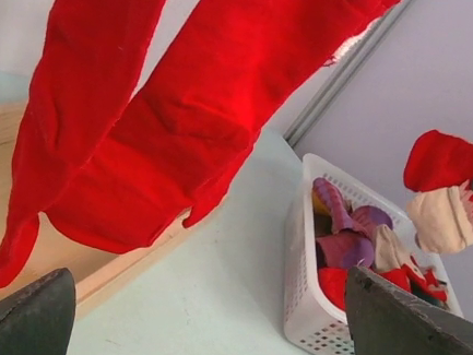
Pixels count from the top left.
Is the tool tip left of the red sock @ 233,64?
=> yes
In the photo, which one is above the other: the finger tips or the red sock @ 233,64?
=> the red sock @ 233,64
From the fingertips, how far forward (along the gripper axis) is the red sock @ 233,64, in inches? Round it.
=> approximately 4in
